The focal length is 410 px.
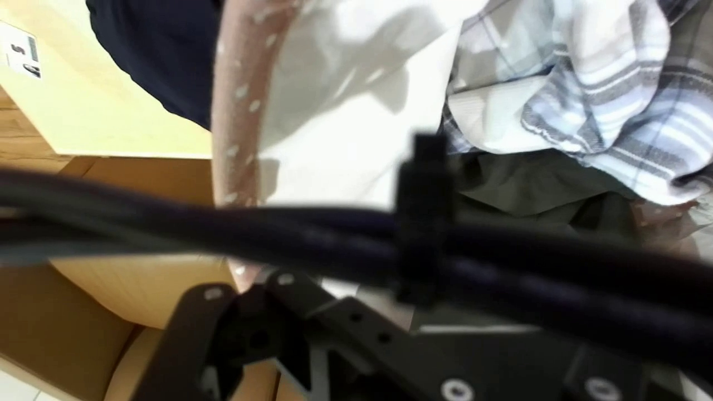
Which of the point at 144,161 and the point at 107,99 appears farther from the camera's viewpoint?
the point at 144,161

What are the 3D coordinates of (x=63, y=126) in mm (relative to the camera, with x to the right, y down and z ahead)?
(-528, -134, 731)

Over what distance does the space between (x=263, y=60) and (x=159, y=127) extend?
663 mm

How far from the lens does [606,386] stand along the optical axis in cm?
7.1

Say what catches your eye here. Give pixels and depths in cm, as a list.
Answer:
- checked garment [607, 94]: 20.2 cm

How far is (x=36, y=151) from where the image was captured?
4.905 ft

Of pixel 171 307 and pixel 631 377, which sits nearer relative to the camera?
pixel 631 377

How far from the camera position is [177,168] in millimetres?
1168

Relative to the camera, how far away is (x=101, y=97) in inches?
26.34

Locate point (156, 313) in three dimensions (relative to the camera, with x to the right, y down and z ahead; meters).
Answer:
(-0.648, 0.360, 1.311)

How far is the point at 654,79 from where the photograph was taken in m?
0.200

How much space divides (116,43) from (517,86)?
0.505 meters

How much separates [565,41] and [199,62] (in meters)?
0.459

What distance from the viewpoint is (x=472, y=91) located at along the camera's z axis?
10.77 inches

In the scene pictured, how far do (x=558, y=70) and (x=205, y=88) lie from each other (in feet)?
1.520

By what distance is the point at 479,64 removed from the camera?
0.262 metres

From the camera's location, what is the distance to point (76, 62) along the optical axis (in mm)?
626

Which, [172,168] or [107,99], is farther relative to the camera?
[172,168]
